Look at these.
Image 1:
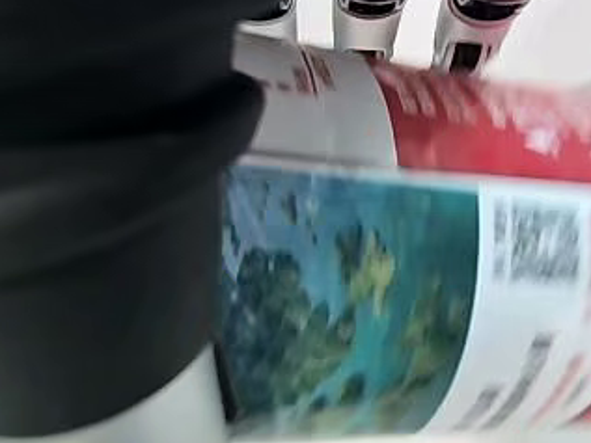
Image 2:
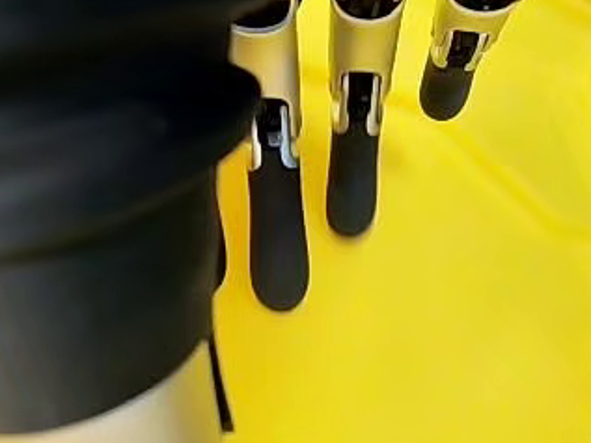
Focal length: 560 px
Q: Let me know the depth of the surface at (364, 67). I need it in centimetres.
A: 14.2 centimeters.
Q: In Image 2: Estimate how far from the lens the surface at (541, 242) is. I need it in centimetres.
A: 23.2 centimeters.
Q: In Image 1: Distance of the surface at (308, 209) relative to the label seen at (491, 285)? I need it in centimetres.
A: 3.5 centimeters.
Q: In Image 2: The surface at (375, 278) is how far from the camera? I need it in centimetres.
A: 19.0 centimeters.
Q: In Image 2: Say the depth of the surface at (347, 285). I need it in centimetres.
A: 18.6 centimeters.
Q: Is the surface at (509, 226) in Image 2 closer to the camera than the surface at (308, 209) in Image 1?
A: No.
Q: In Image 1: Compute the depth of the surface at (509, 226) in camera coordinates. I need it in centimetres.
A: 9.7 centimeters.
